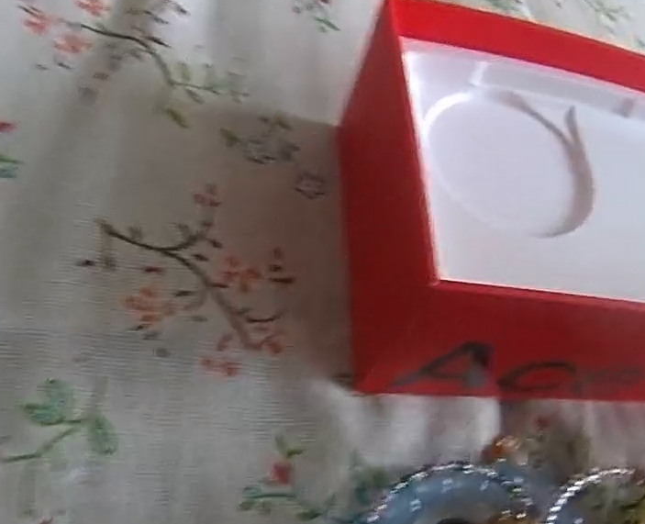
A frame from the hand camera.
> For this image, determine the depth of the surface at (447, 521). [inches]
6.3 inches from the camera.
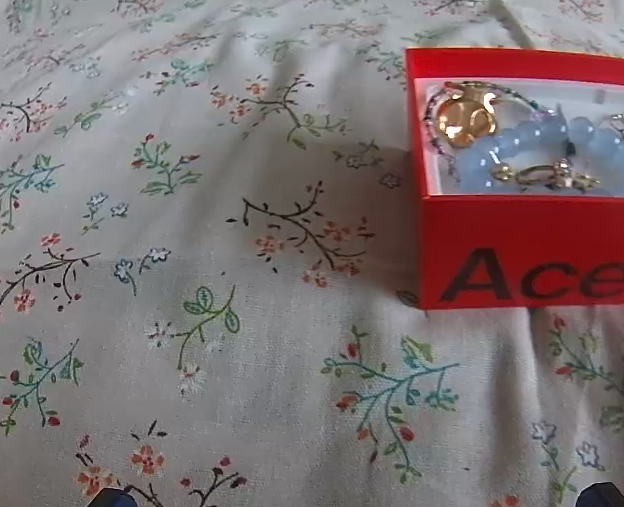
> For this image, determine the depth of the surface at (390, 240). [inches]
8.0 inches from the camera.
